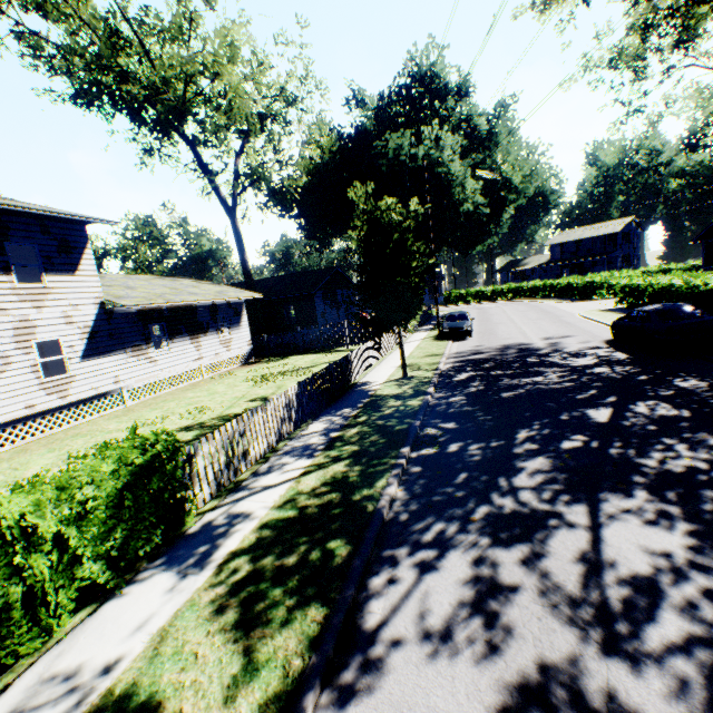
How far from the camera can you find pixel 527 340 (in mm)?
19688

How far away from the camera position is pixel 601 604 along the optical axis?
3881 millimetres

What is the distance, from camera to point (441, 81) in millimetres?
36156

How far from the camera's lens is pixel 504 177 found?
38.1 m

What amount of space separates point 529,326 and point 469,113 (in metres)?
26.3

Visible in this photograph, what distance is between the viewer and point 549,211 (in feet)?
254

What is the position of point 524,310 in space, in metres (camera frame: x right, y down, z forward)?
(16.90, -4.66, 35.94)

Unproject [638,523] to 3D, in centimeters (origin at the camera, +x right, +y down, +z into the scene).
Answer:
(395, 233, 499)

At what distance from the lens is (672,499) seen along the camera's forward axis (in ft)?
17.6

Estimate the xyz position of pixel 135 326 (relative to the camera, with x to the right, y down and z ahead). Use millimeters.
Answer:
(-10565, -1410, 17031)

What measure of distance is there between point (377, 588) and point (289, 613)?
43.4 inches

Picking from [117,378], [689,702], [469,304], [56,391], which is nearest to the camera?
[689,702]

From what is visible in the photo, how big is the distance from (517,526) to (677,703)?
2.37 metres

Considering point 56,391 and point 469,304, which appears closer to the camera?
point 56,391

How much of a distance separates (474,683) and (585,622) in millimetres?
1387

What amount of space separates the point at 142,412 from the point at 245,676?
14049 mm

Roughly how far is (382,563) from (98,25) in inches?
1320

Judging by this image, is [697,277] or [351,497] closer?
[351,497]

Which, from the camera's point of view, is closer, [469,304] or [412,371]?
[412,371]

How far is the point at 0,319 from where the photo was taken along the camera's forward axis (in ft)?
40.2

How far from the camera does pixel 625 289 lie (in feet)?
90.9

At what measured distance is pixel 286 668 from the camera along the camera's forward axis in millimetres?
3541

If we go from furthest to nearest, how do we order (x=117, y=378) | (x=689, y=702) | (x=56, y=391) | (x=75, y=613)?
(x=117, y=378) > (x=56, y=391) > (x=75, y=613) > (x=689, y=702)
